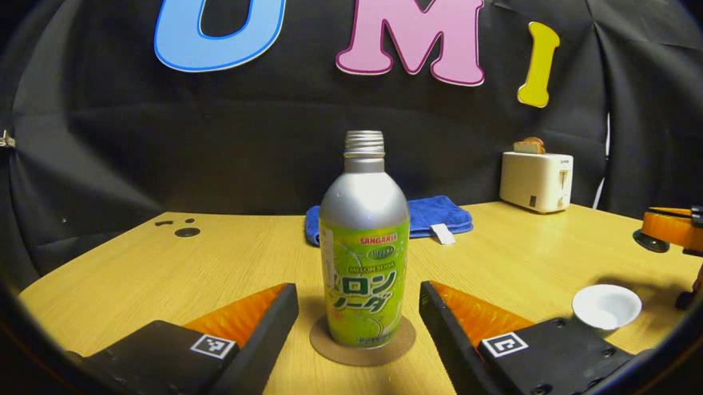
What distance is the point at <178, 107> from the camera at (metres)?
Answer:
Roughly 0.389 metres.
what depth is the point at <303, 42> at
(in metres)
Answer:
Roughly 0.390 metres.
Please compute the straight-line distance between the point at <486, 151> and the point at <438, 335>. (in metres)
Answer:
Roughly 0.543 metres.
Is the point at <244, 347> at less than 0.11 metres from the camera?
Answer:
Yep.
